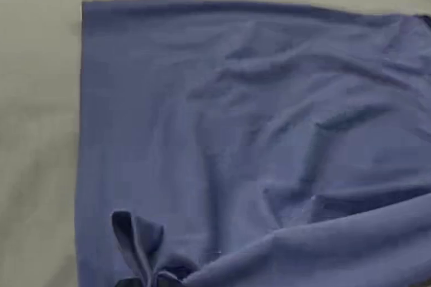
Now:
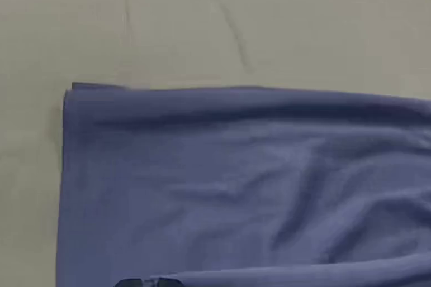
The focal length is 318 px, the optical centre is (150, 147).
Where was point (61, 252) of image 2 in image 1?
[88, 69]
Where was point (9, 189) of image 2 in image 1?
[49, 49]
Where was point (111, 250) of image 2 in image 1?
[120, 65]
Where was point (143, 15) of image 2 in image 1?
out of view
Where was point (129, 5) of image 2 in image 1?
out of view
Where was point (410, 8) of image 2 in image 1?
out of view
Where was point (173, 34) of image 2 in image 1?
out of view
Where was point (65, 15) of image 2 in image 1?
out of view
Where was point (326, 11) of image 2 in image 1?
out of view
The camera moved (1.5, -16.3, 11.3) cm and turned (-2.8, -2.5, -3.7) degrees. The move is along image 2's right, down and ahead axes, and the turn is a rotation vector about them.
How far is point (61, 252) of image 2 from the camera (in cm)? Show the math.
Same point in image 1: (88, 69)
Lens distortion: too large to triangulate
Estimated depth ≈ 19.3 cm
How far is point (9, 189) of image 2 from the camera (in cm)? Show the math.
Same point in image 1: (49, 49)
Lens distortion: too large to triangulate
Estimated depth ≈ 21.9 cm
